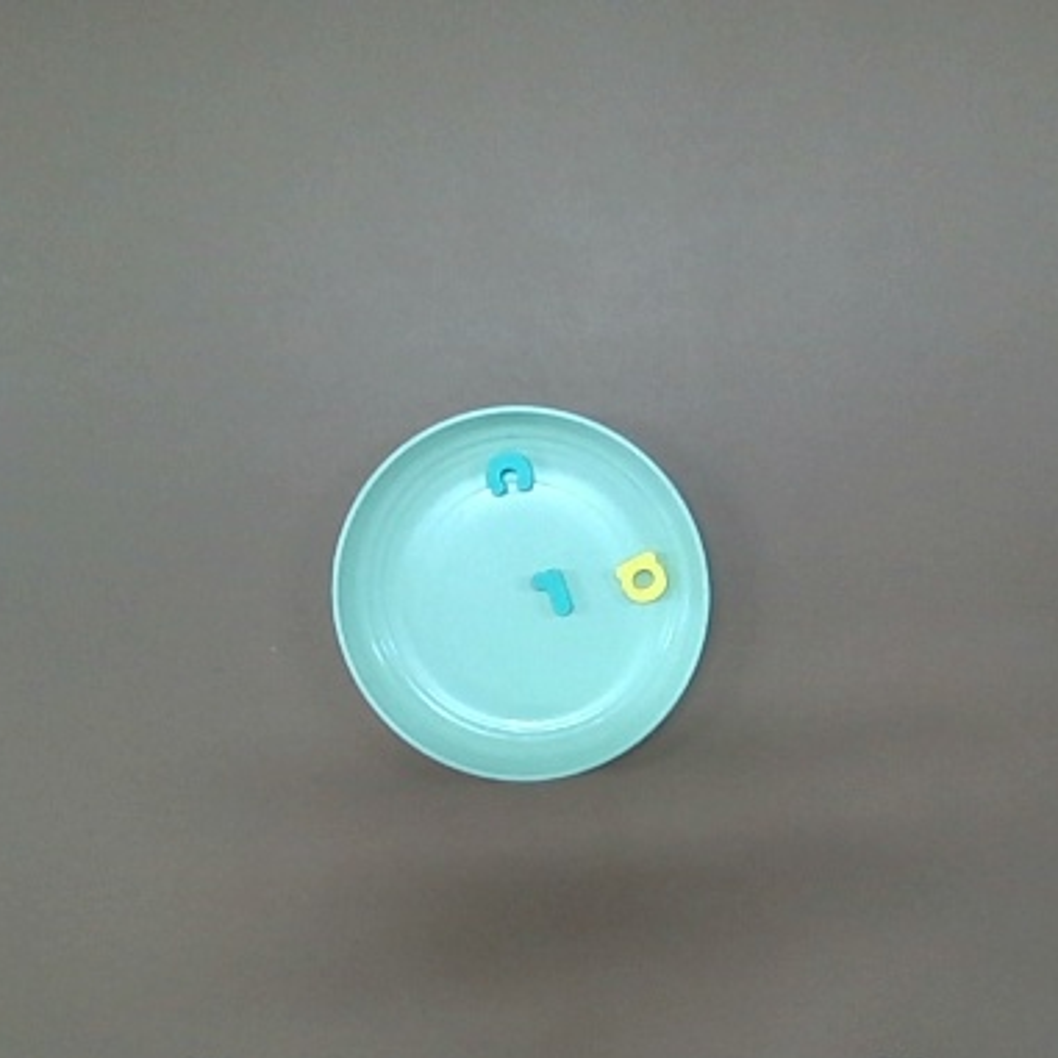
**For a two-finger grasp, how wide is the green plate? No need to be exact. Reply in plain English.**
The green plate is approximately 8 in in width.

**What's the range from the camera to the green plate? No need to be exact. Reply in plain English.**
Relative to the camera, the green plate sits at a depth of 23 in.

